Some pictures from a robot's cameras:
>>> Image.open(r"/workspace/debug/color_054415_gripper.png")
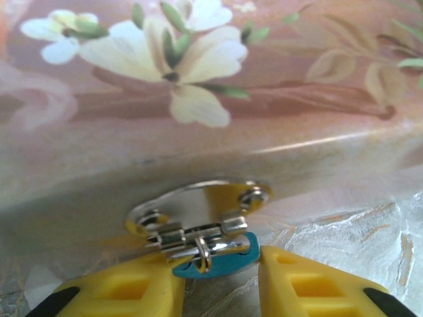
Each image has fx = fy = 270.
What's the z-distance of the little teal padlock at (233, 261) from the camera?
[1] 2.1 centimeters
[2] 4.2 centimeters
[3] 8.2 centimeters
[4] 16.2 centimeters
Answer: 3
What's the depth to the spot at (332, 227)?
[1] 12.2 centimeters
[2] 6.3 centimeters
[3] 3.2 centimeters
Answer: 1
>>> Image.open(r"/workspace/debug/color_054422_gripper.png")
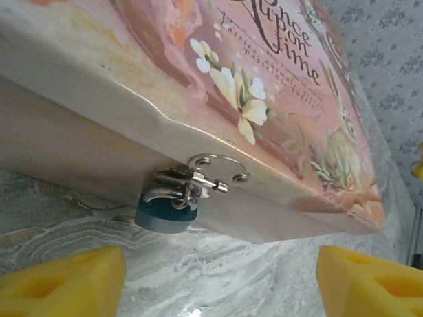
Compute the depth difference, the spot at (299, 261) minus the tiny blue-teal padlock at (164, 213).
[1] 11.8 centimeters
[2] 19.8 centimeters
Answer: 1
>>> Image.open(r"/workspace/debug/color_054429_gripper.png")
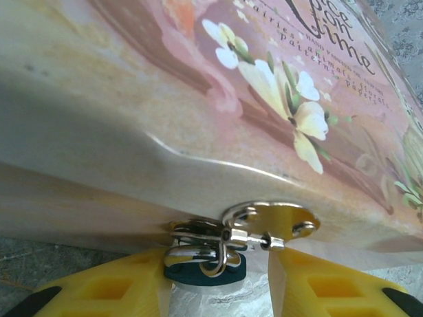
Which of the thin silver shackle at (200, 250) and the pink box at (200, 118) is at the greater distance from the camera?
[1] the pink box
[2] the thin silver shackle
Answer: 2
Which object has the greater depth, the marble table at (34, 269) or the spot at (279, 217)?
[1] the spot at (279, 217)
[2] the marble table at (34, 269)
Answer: 2
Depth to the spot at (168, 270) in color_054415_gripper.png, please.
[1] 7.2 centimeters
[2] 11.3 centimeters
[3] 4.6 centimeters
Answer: 1
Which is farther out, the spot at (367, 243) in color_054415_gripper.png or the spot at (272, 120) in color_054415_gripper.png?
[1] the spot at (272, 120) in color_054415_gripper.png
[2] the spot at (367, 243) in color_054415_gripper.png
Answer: 2
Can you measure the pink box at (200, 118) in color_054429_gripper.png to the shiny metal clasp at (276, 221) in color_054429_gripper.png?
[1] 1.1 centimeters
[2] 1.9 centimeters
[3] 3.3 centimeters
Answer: 3
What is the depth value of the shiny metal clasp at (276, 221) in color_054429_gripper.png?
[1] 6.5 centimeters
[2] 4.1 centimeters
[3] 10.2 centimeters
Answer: 1
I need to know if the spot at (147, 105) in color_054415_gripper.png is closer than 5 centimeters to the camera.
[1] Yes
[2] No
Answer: 1
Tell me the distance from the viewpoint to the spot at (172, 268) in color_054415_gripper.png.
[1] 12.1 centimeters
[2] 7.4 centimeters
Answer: 2
